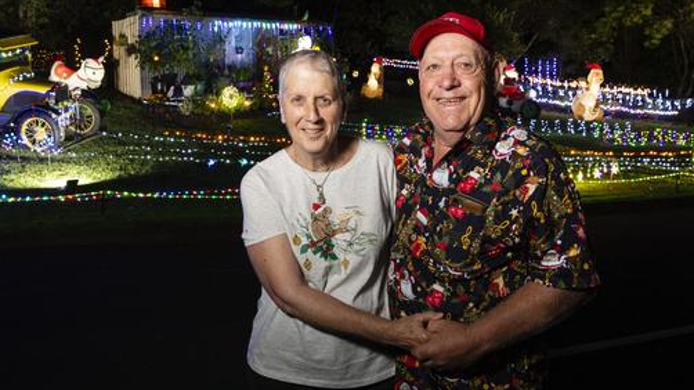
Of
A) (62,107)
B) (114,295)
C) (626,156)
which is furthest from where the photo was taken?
(626,156)

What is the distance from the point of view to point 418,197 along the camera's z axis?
246 centimetres

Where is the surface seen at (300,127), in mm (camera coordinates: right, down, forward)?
(-156, -226, 2516)

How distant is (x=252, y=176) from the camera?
2.54m

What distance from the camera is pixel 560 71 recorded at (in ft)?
131

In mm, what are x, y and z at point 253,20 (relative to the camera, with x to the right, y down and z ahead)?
(-2969, -5564, 23711)

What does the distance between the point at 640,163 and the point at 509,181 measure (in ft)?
59.9

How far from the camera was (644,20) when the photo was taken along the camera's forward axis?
84.3ft

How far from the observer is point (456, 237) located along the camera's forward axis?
7.48 ft

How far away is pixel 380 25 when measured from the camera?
111ft

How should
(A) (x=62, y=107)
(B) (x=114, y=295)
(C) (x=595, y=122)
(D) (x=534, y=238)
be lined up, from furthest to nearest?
(C) (x=595, y=122) → (A) (x=62, y=107) → (B) (x=114, y=295) → (D) (x=534, y=238)

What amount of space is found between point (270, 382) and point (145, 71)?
20430mm

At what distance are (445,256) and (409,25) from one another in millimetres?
30483

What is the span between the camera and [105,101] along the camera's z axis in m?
16.1

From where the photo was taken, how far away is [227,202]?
1246 cm

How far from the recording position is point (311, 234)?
97.2 inches

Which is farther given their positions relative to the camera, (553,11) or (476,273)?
(553,11)

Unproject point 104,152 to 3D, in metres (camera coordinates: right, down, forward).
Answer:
(-5.02, -0.87, 15.52)

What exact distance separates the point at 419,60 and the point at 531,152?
551 mm

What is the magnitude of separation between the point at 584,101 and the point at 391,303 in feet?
73.6

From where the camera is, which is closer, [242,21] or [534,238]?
[534,238]

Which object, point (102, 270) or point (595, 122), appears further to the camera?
point (595, 122)

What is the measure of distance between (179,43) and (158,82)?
4.17 feet
